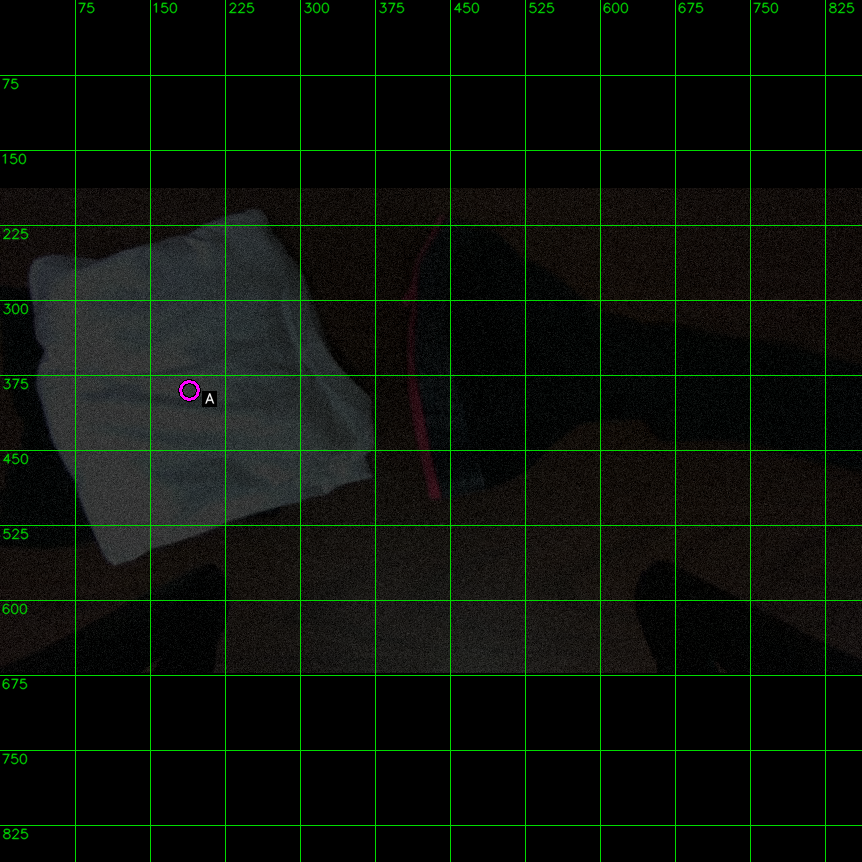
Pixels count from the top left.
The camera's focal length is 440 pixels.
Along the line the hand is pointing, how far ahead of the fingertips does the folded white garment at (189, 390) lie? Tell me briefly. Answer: Estimated 21.1cm.
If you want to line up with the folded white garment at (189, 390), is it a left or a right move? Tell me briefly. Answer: The answer is left.
